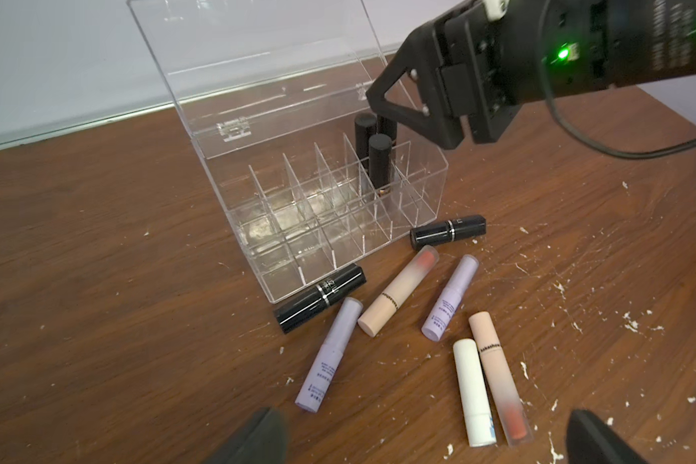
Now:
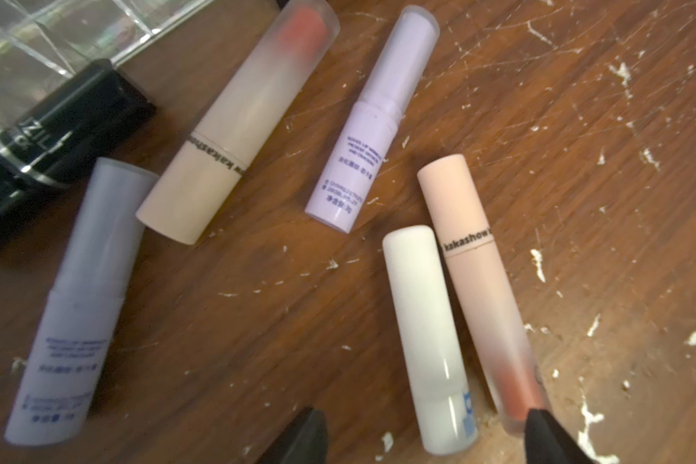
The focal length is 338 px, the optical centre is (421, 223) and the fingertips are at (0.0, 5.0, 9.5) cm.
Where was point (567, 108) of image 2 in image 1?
[535, 300]
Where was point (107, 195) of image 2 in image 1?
[350, 310]
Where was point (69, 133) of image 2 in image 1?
[340, 286]
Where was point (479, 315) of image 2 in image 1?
[496, 382]
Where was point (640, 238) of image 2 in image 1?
[575, 364]
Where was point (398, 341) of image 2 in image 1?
[458, 393]
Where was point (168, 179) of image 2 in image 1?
[373, 307]
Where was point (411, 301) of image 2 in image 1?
[465, 371]
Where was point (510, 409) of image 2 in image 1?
[513, 434]
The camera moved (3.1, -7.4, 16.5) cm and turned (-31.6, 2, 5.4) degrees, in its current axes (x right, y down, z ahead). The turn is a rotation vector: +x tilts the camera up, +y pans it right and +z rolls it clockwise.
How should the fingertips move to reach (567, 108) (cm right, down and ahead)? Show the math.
In image 1: (535, 300)
Lens distortion: small
With the camera's turn undone = (535, 300) rotated by (31.6, -2, -5.4) degrees = (524, 97)
Shift in x = 524 − 567 = -43 px
Pixels from centre = 524 − 421 = 103 px
Depth = (focal length × move right − pixels from centre × move ahead) / shift = (338 × 3.1 − 103 × 16.5) / (-43) = (1047.8 − 1699.5) / (-43) = -651.7 / (-43) = 15.2 cm
Right of the camera ≈ 6.5 cm
Down from the camera ≈ -4.8 cm
Offset = (right, down, depth) − fingertips = (6.5, -4.8, 15.2) − (0.0, 5.0, 9.5) = (6.5, -9.8, 5.7) cm
Between the fingers? no
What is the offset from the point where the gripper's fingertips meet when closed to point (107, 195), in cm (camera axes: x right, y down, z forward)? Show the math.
In image 1: (350, 310)
Lens distortion: small
With the camera's turn undone = (350, 310) rotated by (31.6, -2, -5.4) degrees = (336, 126)
Shift in x = 336 − 107 = 229 px
Pixels from centre = 336 − 421 = -85 px
Depth = (focal length × move right − pixels from centre × move ahead) / shift = (338 × 3.1 − (-85) × 16.5) / 229 = (1047.8 − (-1402.5)) / 229 = 2450.3 / 229 = 10.7 cm
Right of the camera = (x − centre x) × depth / focal length = (107 − 421) × 10.7 / 338 = -9.9 cm
Down from the camera = (y − centre y) × depth / focal length = (195 − 223) × 10.7 / 338 = -0.9 cm
Offset = (right, down, depth) − fingertips = (-9.9, -0.9, 10.7) − (0.0, 5.0, 9.5) = (-9.9, -5.9, 1.2) cm
Between the fingers? no
